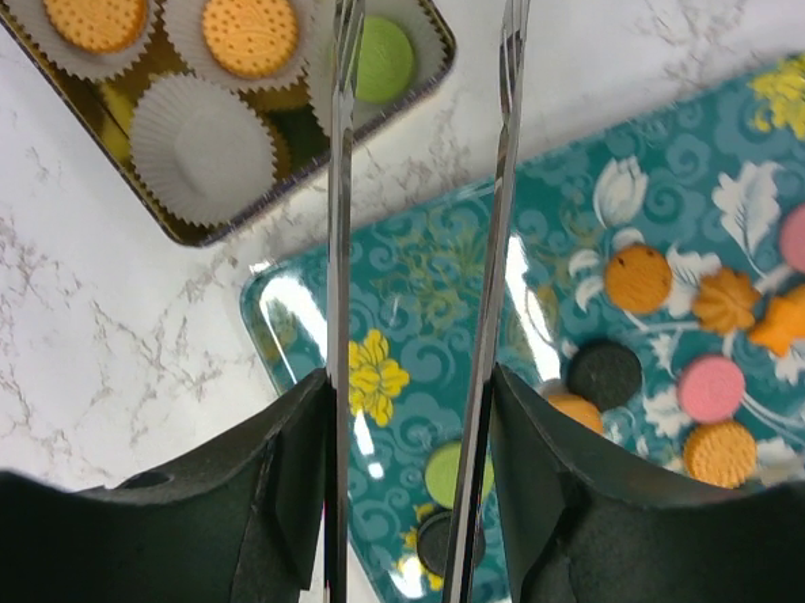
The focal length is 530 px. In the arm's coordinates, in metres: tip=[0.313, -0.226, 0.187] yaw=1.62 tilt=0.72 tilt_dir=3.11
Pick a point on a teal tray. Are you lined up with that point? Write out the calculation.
Teal tray: pixel (701, 178)
Where the gripper would land, going straight down: (392, 294)
Offset right in the image: about 0.189 m
Offset up in the image: about 0.070 m
Image right, in the arm's axes = (cos(yaw), sin(yaw)) = (cos(1.62), sin(1.62)) = (-0.049, 0.999)
Image up, in the arm's axes = (-sin(yaw), cos(yaw)) = (-0.999, -0.049)
Move = offset right * image right + offset up * image up = 0.189 * (-0.049, 0.999) + 0.070 * (-0.999, -0.049) = (-0.079, 0.185) m
Target = tip + move = (0.313, -0.226) + (-0.079, 0.185) = (0.234, -0.041) m
Length of the move = sqrt((-0.079)^2 + 0.185^2) = 0.201 m
Lined up (within 0.02 m)? 0.201 >= 0.02, so no
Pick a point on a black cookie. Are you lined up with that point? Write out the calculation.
Black cookie: pixel (604, 372)
Where the gripper would land, going straight down: (392, 294)
Offset right in the image: about 0.130 m
Offset up in the image: about -0.048 m
Image right, in the arm's axes = (cos(yaw), sin(yaw)) = (cos(1.62), sin(1.62)) = (-0.049, 0.999)
Image up, in the arm's axes = (-sin(yaw), cos(yaw)) = (-0.999, -0.049)
Move = offset right * image right + offset up * image up = 0.130 * (-0.049, 0.999) + (-0.048) * (-0.999, -0.049) = (0.042, 0.132) m
Target = tip + move = (0.313, -0.226) + (0.042, 0.132) = (0.355, -0.094) m
Length of the move = sqrt(0.042^2 + 0.132^2) = 0.139 m
Lined up (within 0.02 m)? 0.139 >= 0.02, so no
